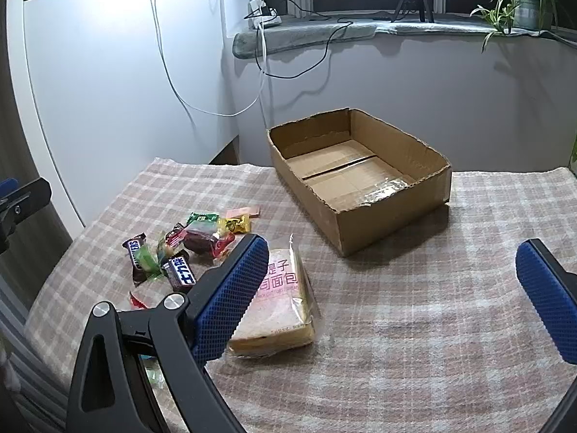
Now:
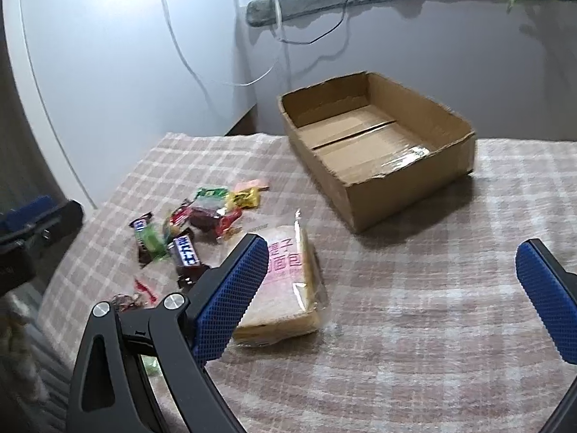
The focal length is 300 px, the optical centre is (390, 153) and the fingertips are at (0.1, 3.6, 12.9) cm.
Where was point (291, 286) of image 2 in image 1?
[289, 301]
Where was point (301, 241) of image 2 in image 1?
[295, 262]
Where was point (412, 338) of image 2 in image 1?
[399, 347]
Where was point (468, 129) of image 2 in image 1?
[445, 162]
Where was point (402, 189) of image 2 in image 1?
[385, 217]
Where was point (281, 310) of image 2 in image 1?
[280, 323]
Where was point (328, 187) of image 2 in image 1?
[317, 214]
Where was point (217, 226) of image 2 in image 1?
[212, 249]
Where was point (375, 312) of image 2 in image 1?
[364, 325]
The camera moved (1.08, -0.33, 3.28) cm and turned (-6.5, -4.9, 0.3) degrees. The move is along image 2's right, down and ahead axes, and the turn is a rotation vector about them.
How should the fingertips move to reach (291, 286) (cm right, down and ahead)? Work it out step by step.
In image 1: (289, 301)
Lens distortion: too large to triangulate
Depth by eye ≈ 20.2 cm
Right of the camera ≈ -7.4 cm
Down from the camera ≈ 10.0 cm
From the fingertips = (right, down, depth) − fingertips = (-7.4, 10.0, 20.2) − (0.1, 3.6, 12.9) = (-7.5, 6.4, 7.3) cm
Between the fingers? no
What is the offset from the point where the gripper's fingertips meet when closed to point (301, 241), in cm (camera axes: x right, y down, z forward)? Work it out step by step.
In image 1: (295, 262)
Lens distortion: too large to triangulate
Depth by eye ≈ 23.8 cm
Right of the camera ≈ -7.5 cm
Down from the camera ≈ 7.4 cm
From the fingertips = (right, down, depth) − fingertips = (-7.5, 7.4, 23.8) − (0.1, 3.6, 12.9) = (-7.6, 3.8, 10.9) cm
Between the fingers? no
